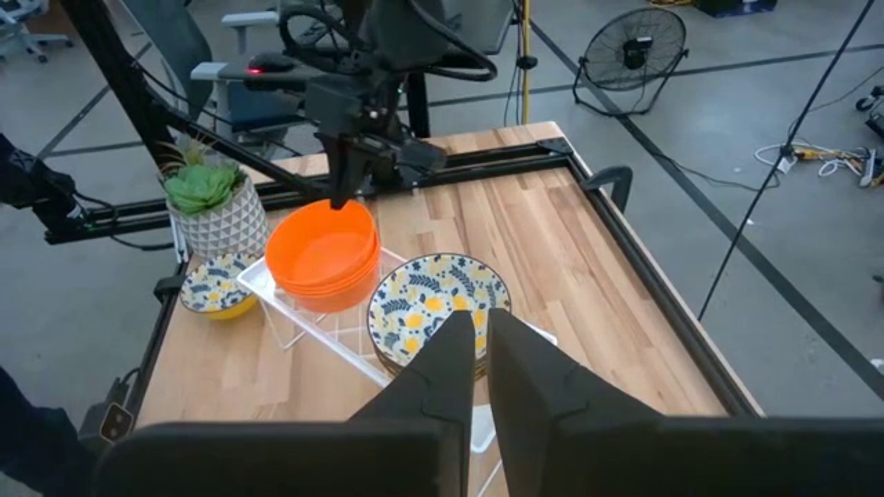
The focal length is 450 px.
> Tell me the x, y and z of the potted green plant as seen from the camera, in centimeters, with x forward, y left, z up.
(67.6, 33.9, 7.4)
